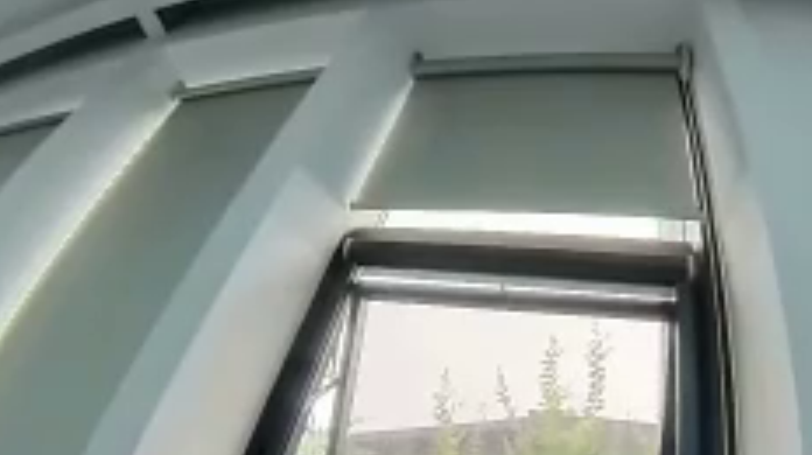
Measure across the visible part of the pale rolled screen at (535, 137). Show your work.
Actual size ≈ 69.7 cm
Edge pixels: (392, 133), (686, 143)
Size in pixels = sqrt((686 - 392)^2 + (143 - 133)^2) = 294 px
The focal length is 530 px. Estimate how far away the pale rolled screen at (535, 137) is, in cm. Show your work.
Depth = focal length * actual size / size in pixels = 530 * 69.7 / 294 = 125.6 cm
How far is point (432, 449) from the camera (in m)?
1.07
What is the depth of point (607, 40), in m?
1.25
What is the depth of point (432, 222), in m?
1.12
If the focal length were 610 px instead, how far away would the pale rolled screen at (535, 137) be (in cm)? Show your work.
Depth = focal length * actual size / size in pixels = 610 * 69.7 / 294 = 144.6 cm
